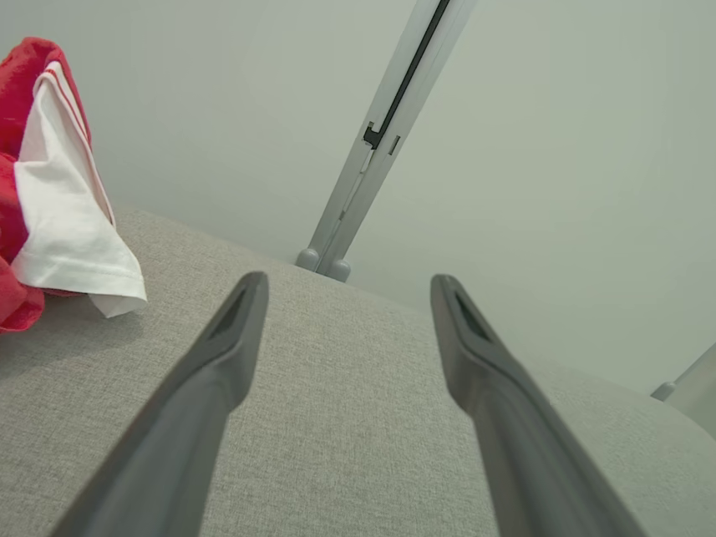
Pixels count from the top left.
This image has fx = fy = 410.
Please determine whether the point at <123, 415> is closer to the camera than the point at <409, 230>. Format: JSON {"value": true}
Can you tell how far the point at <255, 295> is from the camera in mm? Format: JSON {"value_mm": 92}
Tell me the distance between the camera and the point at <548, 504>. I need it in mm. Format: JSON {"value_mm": 56}
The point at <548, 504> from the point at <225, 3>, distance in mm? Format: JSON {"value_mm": 710}
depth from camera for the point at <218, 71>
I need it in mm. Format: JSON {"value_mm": 626}
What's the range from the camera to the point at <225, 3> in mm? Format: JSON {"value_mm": 581}
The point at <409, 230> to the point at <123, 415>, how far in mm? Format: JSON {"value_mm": 642}
